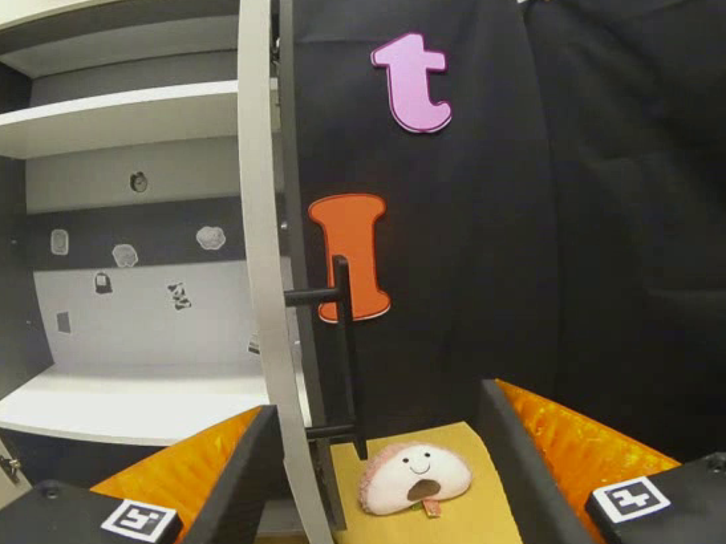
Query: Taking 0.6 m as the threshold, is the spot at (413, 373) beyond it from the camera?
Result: Yes
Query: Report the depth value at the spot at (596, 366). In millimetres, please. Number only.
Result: 935
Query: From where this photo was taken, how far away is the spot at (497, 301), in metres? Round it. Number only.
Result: 0.98
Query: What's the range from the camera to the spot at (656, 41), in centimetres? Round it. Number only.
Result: 69
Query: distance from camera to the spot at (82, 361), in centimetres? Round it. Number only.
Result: 63
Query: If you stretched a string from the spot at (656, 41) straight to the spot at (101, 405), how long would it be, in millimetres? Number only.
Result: 1369
